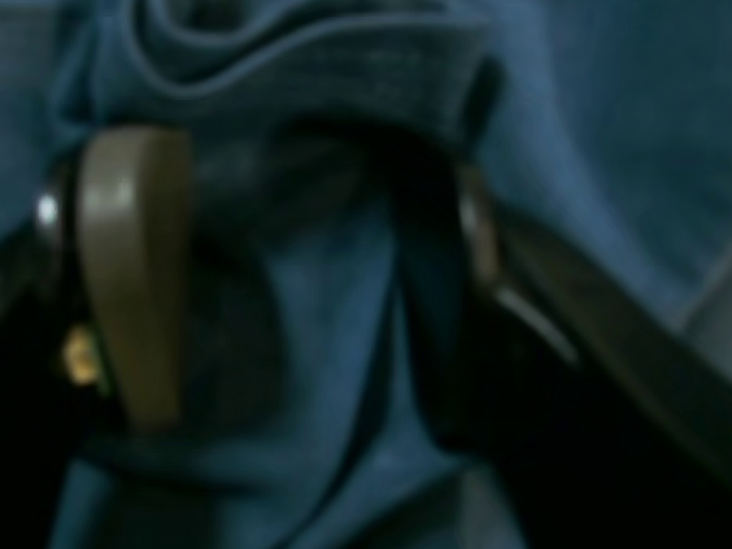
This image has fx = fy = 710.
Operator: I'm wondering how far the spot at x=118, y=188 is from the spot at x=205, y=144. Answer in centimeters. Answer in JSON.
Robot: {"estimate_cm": 2.2}
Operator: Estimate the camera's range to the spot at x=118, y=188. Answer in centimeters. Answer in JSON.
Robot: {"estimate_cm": 7.9}
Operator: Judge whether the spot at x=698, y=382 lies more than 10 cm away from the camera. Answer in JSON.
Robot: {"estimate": false}
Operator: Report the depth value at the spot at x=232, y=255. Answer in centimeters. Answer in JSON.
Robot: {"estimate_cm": 10.3}
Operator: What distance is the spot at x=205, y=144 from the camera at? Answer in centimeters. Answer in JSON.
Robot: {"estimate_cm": 9.9}
